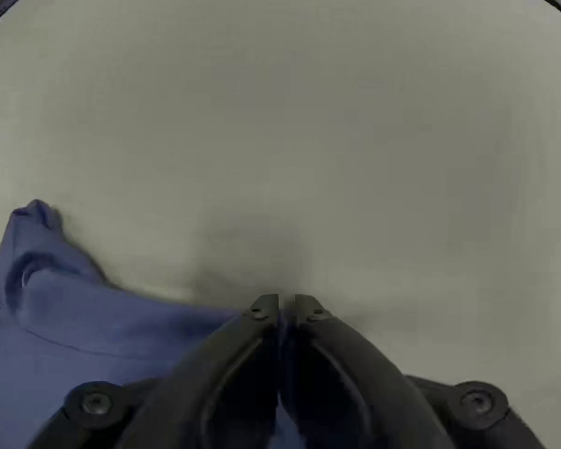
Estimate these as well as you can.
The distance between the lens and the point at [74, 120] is nineteen centimetres.
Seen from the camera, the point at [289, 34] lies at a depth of nineteen centimetres.
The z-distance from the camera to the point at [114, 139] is nineteen centimetres.
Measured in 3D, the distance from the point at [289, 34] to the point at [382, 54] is nine centimetres.
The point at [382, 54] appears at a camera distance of nineteen centimetres.
